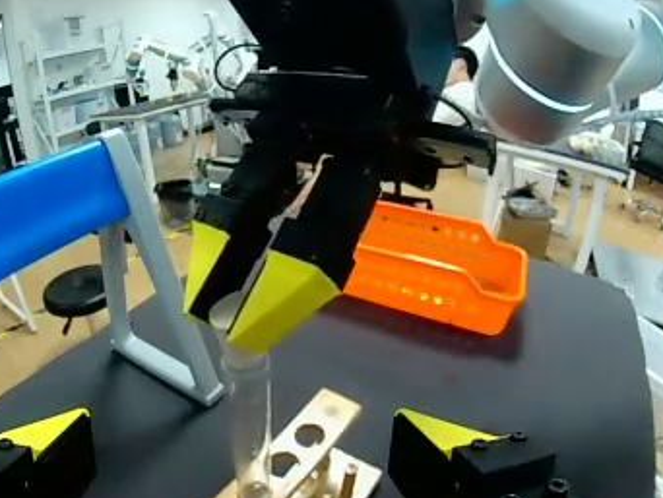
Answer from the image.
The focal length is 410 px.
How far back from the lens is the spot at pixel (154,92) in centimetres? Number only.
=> 453
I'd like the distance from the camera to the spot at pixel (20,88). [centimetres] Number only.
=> 338
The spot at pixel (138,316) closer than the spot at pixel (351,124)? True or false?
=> false
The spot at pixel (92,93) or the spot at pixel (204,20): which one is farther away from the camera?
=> spot at pixel (204,20)
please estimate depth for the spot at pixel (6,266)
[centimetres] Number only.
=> 22
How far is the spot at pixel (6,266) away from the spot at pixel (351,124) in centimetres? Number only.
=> 24
